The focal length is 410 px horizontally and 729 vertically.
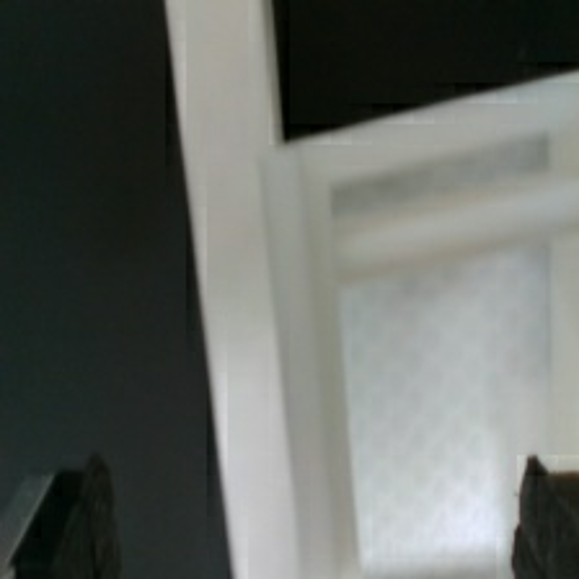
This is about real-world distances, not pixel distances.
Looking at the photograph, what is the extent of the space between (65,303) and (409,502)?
110mm

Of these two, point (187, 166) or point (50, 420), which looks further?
point (50, 420)

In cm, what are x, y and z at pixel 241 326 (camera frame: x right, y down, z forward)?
(-1.2, 0.5, 9.4)

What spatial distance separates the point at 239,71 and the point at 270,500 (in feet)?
0.19

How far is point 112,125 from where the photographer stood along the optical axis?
0.387 ft

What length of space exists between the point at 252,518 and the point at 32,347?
79 mm

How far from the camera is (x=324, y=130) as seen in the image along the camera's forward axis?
11.5 centimetres

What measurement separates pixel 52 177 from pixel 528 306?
138 millimetres

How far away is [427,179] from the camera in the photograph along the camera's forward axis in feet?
0.30

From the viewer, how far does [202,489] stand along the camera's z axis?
0.13 m

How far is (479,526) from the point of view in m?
0.12

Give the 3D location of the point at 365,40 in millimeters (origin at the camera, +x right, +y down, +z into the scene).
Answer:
(20, -38, 112)

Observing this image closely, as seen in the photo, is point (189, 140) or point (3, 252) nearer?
point (189, 140)

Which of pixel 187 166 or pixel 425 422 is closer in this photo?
pixel 187 166

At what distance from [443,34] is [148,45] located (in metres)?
0.08

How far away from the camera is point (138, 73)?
0.380 ft

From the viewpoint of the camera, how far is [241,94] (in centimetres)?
8.7

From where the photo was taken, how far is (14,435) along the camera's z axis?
0.426 ft

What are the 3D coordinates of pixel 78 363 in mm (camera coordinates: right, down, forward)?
(-66, 14, 127)

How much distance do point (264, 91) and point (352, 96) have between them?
1.39 inches

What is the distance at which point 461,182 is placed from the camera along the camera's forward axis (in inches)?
3.64
